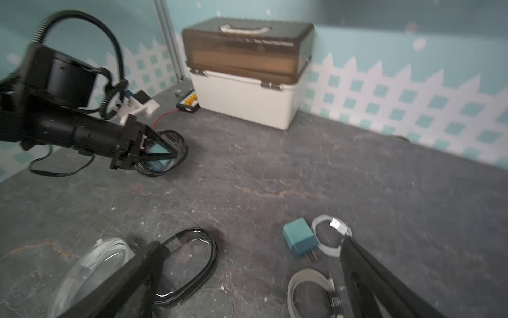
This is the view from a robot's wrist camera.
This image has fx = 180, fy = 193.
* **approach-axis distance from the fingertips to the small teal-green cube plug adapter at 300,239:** 13.6 cm.
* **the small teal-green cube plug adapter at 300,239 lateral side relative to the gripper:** Right.
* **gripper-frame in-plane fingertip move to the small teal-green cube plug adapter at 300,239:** 8.0 cm right, 15.2 cm down.
